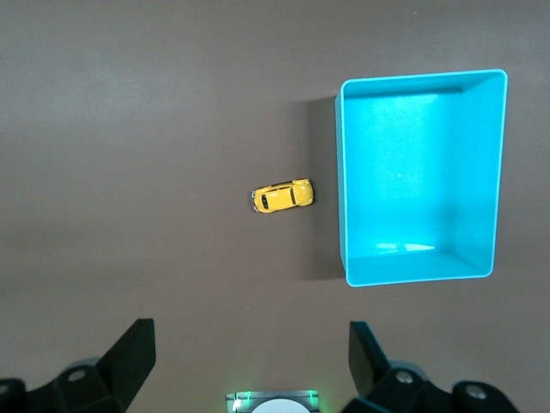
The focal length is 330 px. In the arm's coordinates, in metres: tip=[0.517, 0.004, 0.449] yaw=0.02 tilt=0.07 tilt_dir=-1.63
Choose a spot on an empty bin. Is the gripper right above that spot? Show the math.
Empty bin: at (344, 180)
Going straight down, the gripper lands at: (269, 195)
Offset right in the picture ≈ 0.114 m
Offset up in the picture ≈ 0.035 m
Picture right, in the arm's axes = (cos(yaw), sin(yaw)) = (cos(0.02), sin(0.02)) = (1.000, 0.020)
Picture up, in the arm's axes = (-sin(yaw), cos(yaw)) = (-0.020, 1.000)
Move = offset right · picture right + offset up · picture up = 0.114 · (1.000, 0.020) + 0.035 · (-0.020, 1.000) = (0.113, 0.037) m
Target = tip + move = (0.517, 0.004) + (0.113, 0.037) = (0.630, 0.041) m
Length of the move = √(0.113² + 0.037²) = 0.119 m
Lined up (within 0.02 m)? 0.119 ≥ 0.02, so no
